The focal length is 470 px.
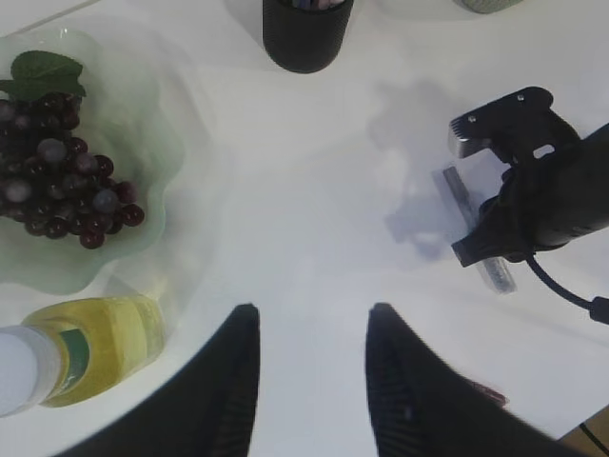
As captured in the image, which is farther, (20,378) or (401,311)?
(401,311)

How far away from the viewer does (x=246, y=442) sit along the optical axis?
10.2cm

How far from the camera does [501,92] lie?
0.482m

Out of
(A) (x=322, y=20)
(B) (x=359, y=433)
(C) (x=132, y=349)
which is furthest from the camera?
(B) (x=359, y=433)

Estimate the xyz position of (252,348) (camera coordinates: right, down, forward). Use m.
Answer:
(-0.012, 0.030, 0.105)

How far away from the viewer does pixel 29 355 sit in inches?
8.49

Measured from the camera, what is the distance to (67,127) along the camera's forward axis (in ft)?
1.336

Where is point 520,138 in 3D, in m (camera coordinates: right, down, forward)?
(0.144, -0.050, 0.316)

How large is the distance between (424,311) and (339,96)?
0.224 m

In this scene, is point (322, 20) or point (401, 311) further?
point (401, 311)

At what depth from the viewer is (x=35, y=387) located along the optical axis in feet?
0.705

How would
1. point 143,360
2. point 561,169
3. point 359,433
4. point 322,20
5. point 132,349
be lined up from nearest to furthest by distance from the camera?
point 561,169 < point 132,349 < point 143,360 < point 322,20 < point 359,433

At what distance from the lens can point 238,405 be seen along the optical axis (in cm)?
9.1

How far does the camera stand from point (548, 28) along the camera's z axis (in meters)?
0.499

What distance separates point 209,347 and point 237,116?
1.263 ft

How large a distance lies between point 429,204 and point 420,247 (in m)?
0.043

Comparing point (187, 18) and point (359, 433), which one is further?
point (187, 18)

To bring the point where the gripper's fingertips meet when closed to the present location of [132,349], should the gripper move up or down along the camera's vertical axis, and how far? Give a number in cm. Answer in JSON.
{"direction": "down", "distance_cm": 6.0}

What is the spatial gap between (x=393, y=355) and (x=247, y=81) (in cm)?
41.1

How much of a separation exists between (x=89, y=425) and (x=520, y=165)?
15.64 inches

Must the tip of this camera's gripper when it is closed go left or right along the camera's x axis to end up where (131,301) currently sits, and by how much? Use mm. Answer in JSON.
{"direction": "left", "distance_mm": 134}

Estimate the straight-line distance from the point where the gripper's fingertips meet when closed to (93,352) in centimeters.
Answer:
20.3

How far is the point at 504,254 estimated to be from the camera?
0.374m

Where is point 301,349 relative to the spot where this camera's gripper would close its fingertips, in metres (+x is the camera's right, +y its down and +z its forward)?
(-0.006, 0.092, 0.302)

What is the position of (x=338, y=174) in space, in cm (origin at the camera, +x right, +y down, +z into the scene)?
(3.2, -3.7, 45.4)

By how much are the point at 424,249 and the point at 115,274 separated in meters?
0.286

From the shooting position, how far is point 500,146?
0.327 metres
